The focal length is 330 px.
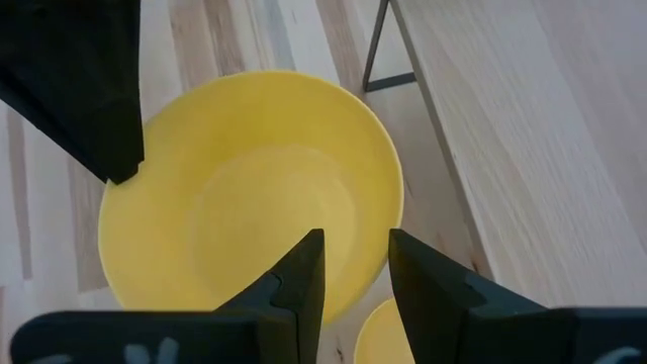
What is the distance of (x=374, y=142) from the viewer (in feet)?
0.430

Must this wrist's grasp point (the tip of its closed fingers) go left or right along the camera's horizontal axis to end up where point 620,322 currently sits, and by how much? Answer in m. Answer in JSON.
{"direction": "right", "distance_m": 0.021}

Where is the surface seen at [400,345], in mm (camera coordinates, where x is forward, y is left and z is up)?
(308, -72, -153)

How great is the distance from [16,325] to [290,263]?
39.1 cm

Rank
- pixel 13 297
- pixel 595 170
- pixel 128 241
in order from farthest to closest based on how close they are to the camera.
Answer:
pixel 13 297 > pixel 595 170 > pixel 128 241

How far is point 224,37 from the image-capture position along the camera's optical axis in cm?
38.2

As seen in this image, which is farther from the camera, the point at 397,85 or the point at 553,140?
the point at 397,85

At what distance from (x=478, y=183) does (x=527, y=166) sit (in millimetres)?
32

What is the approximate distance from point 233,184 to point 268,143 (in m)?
0.026

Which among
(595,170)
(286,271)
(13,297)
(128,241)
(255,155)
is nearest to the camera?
(286,271)

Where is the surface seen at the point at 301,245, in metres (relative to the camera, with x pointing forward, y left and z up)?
(0.091, 0.006, -0.017)

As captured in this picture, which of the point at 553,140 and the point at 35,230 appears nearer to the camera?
the point at 553,140

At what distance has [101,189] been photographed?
34.3 centimetres

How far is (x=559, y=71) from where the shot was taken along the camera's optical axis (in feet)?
0.685

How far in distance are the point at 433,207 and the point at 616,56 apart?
184 millimetres

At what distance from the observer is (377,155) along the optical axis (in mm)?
131

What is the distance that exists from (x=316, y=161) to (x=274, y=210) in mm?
31

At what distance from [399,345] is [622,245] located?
0.197 meters

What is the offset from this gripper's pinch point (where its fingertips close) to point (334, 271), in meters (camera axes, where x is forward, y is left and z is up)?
(0.028, 0.007, -0.018)

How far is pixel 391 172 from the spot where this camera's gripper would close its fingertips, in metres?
0.031

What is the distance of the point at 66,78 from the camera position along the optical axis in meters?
0.109

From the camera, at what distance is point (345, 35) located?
1.253 ft

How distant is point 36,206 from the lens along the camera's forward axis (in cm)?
33.9

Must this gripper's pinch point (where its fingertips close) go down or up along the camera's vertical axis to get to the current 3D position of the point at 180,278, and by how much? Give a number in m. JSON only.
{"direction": "down", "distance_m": 0.023}

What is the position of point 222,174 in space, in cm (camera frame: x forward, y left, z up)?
(16.0, 5.0, 0.5)

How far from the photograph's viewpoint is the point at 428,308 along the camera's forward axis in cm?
7.4
